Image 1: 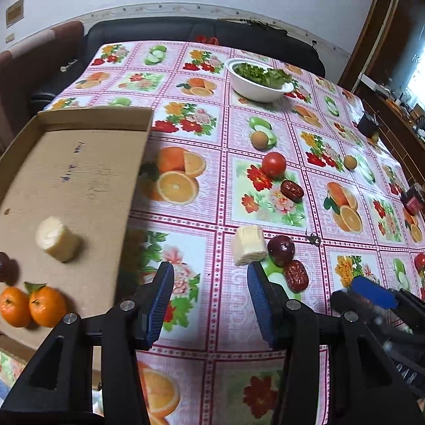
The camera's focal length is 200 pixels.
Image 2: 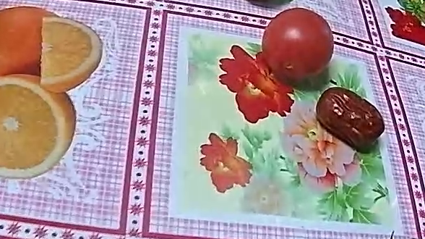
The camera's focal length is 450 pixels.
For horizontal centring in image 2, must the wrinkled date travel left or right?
left

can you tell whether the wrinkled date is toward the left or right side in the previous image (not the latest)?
right

